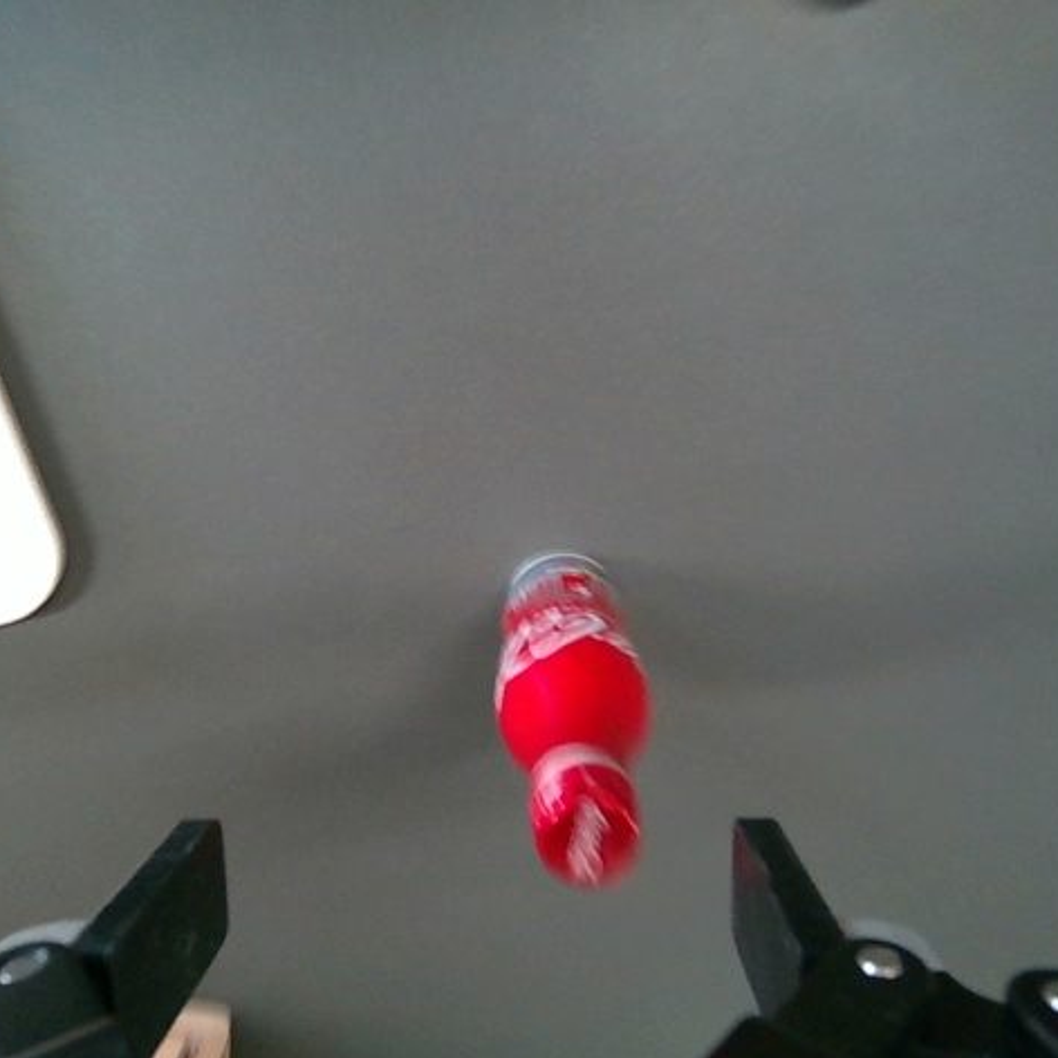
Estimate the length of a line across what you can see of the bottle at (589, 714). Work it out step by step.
Actual size ≈ 4.8 cm
Opposite edges: (502, 741), (648, 696)
Size in pixels = √((648 - 502)² + (741 - 696)²) = 153 px
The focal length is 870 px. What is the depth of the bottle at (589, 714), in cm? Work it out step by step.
Distance from the camera = focal length · actual size / size in pixels = 870 · 4.8 / 153 = 27.3 cm
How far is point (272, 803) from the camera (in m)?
0.412
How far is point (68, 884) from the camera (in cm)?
42.2
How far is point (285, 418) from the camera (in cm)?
37.0
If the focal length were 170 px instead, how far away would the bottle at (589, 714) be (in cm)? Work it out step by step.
Distance from the camera = focal length · actual size / size in pixels = 170 · 4.8 / 153 = 5.3 cm
